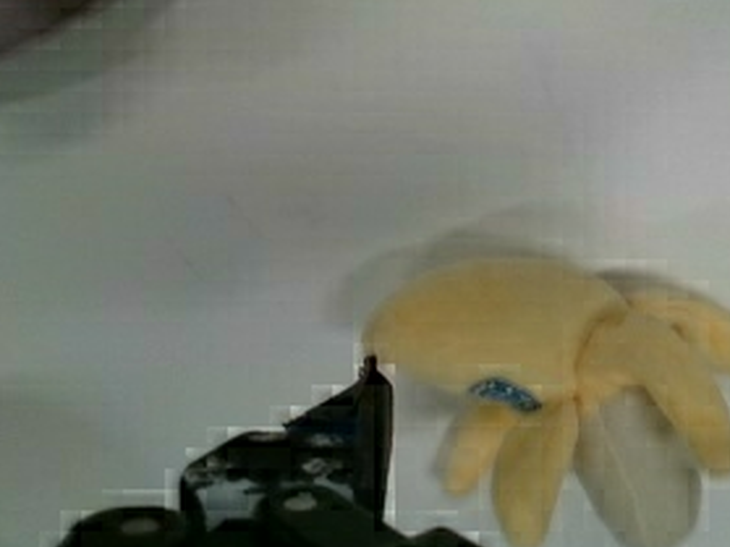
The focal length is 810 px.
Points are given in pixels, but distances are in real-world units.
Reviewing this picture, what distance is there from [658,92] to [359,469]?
7.24 inches

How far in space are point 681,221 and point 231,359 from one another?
15.0cm

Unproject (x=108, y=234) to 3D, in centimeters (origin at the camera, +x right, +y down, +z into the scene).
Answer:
(-8.1, -1.3, 26.2)

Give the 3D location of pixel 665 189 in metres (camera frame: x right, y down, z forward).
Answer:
(0.096, -0.027, 0.251)

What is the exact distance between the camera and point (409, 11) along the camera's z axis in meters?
0.254

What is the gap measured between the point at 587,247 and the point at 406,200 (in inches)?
2.35

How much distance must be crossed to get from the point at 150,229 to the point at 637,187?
0.155 metres

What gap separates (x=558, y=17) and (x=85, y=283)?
6.78 inches

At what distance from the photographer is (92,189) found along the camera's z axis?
262mm

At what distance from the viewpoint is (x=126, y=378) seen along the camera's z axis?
0.862ft

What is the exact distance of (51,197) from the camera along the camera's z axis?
26.3 cm

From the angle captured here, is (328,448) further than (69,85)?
No

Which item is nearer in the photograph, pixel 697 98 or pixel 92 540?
pixel 92 540

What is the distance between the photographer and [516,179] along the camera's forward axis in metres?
0.254

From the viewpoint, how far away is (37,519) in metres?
0.267

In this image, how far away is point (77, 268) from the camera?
263 millimetres

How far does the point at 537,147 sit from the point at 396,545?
184 millimetres

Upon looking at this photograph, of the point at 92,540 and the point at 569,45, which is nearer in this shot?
the point at 92,540

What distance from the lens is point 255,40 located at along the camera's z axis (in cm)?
25.8

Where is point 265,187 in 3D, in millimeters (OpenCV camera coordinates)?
(-32, -28, 259)

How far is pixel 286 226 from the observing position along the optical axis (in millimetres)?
259
